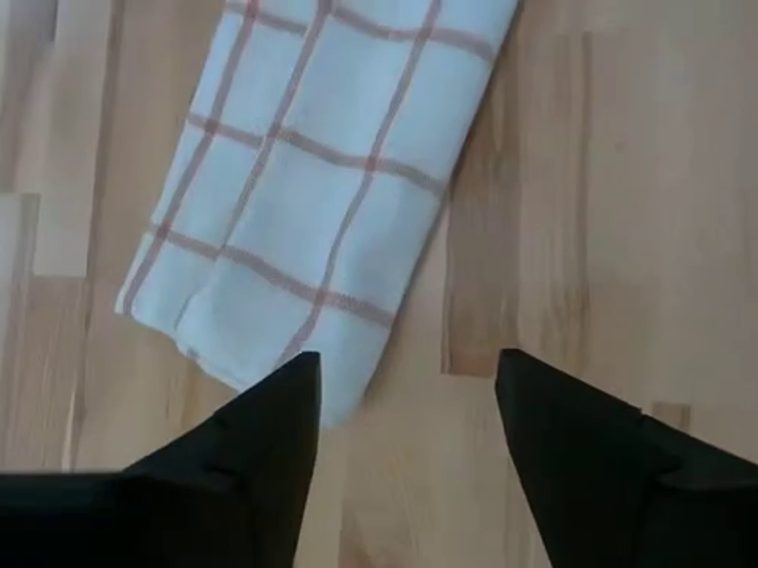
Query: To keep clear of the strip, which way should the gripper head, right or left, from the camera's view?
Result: right
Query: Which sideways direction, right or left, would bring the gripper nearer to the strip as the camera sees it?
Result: left
